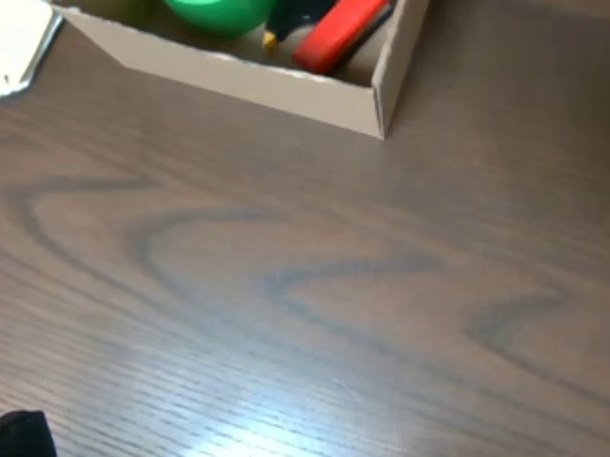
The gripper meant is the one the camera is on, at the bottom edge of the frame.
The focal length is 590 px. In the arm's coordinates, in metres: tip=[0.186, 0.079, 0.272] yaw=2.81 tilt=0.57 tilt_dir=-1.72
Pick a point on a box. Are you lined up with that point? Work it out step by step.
Box: at (106, 0)
Going straight down, the gripper lands at: (385, 350)
Offset right in the picture: about -0.168 m
Offset up in the picture: about 0.214 m
Picture right, in the arm's axes = (cos(yaw), sin(yaw)) = (cos(2.81), sin(2.81)) = (-0.946, 0.326)
Picture up, in the arm's axes = (-sin(yaw), cos(yaw)) = (-0.326, -0.946)
Move = offset right * picture right + offset up * picture up = -0.168 * (-0.946, 0.326) + 0.214 * (-0.326, -0.946) = (0.089, -0.257) m
New position = tip + move = (0.186, 0.079) + (0.089, -0.257) = (0.275, -0.178) m
Distance to move = sqrt(0.089^2 + (-0.257)^2) = 0.272 m
Lined up (within 0.02 m)? 0.272 >= 0.02, so no
